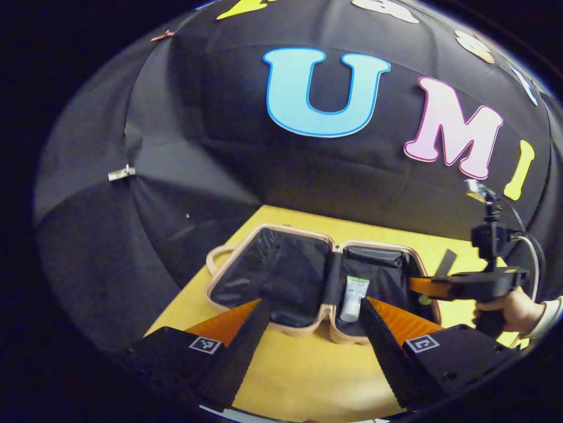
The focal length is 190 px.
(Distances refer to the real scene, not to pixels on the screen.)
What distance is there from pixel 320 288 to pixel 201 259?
1.704 feet

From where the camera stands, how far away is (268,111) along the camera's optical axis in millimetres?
434

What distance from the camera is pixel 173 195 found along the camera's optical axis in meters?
0.57

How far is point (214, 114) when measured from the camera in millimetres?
482

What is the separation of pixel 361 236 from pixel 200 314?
0.55m

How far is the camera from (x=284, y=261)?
43.1cm

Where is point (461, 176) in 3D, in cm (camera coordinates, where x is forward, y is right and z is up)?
(35.6, 52.4, 12.6)

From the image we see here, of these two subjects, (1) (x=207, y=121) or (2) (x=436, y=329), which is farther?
(1) (x=207, y=121)

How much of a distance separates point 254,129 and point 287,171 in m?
0.18

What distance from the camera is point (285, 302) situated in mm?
324

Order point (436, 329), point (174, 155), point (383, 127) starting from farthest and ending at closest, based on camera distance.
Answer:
point (174, 155) > point (383, 127) > point (436, 329)

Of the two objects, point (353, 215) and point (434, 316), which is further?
point (353, 215)

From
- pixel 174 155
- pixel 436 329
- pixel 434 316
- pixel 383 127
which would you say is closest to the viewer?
pixel 436 329

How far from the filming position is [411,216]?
0.51 meters

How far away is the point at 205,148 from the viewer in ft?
1.88

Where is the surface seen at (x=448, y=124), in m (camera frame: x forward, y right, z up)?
(0.293, 0.426, 0.274)

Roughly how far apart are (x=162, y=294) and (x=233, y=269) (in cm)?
42.2

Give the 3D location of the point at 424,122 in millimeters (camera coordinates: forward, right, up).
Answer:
(323, 351, 267)

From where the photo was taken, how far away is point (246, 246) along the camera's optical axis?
1.541ft

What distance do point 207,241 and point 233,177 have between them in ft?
0.97

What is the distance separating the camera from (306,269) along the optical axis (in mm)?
403

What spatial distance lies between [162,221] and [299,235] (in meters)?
0.47

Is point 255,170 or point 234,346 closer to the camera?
point 234,346
